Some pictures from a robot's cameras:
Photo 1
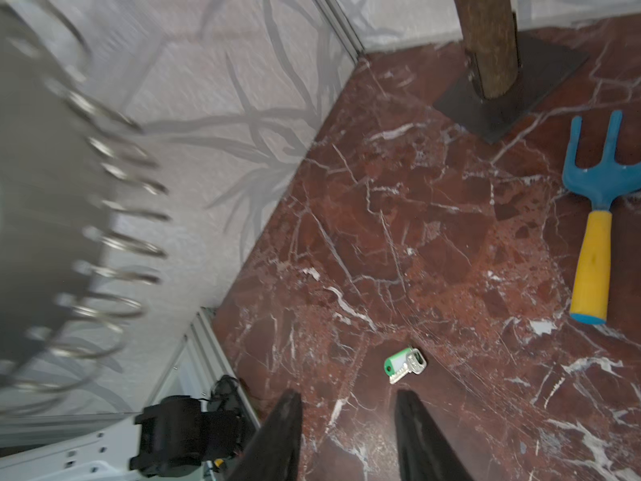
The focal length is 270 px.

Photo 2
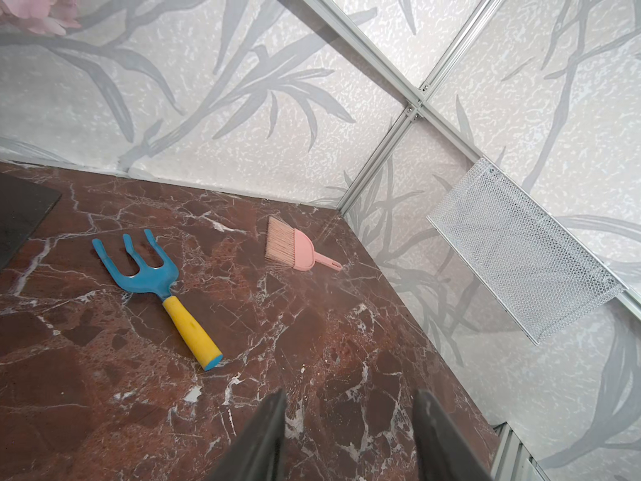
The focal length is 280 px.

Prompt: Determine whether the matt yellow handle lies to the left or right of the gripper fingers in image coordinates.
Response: Left.

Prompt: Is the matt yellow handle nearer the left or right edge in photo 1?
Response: Right.

